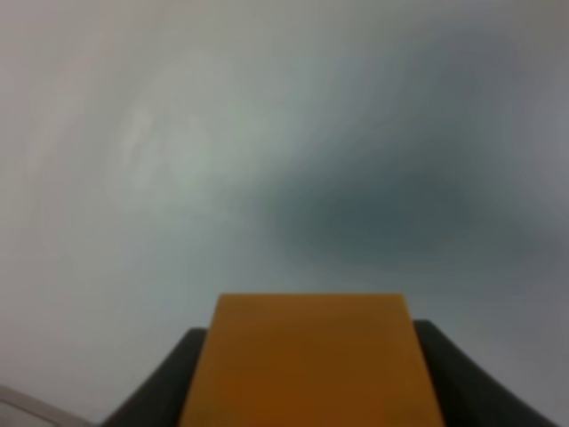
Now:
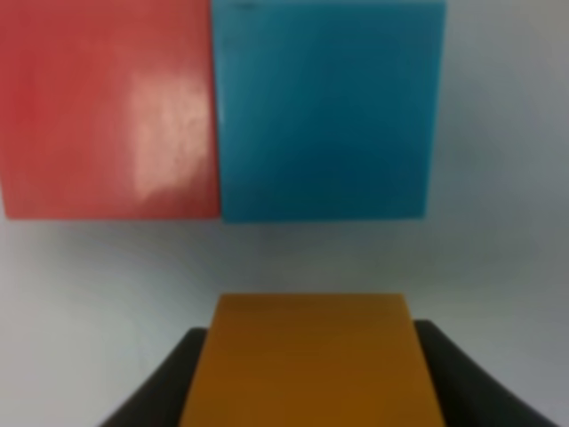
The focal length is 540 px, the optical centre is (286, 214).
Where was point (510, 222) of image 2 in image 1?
[441, 21]
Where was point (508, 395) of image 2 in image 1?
on the gripper
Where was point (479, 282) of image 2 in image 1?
[407, 60]
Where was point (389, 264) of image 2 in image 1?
[352, 25]
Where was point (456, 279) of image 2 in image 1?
[393, 53]
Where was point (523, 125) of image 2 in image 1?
out of view
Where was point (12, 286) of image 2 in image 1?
out of view
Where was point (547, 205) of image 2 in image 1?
[468, 17]
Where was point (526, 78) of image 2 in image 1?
out of view
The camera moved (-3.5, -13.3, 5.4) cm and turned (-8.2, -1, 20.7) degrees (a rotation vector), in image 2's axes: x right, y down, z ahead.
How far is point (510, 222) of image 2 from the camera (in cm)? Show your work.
Match in image 1: (441, 21)
Lens distortion: small
Corrected for the turn = (441, 21) rotated by (8.2, 1, -20.7) degrees = (364, -120)
Shift in y = -120 − 222 = -342 px
Pixels from centre = -120 − 214 = -334 px
Depth = (focal length × move down − pixels from centre × move ahead) ÷ shift = (540 × (-13.3) − (-334) × 5.4) ÷ (-342) = (-7182 − (-1803.6)) ÷ (-342) = -5378.4 ÷ (-342) = 15.7 cm
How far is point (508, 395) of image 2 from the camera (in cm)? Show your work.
Match in image 1: it moves with the camera, so can't triangulate
Depth ≈ 10.3 cm
